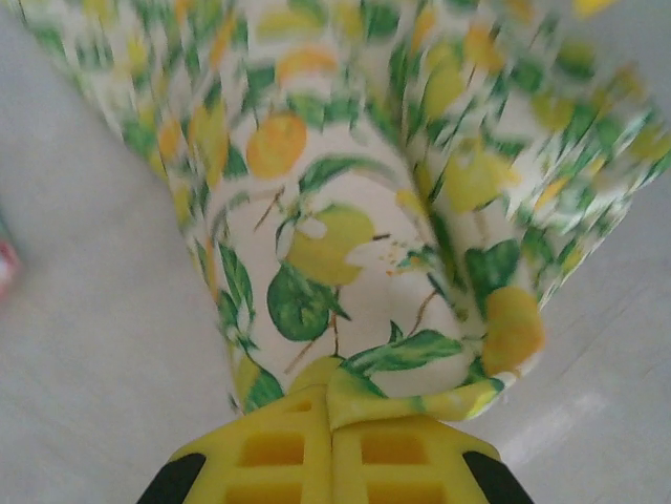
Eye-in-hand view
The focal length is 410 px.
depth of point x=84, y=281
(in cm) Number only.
22
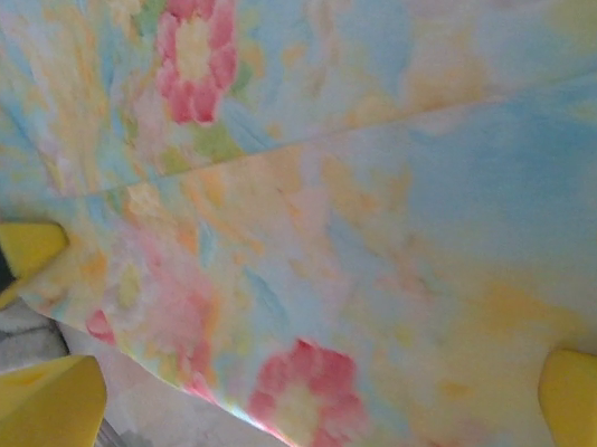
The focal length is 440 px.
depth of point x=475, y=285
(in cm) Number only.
10
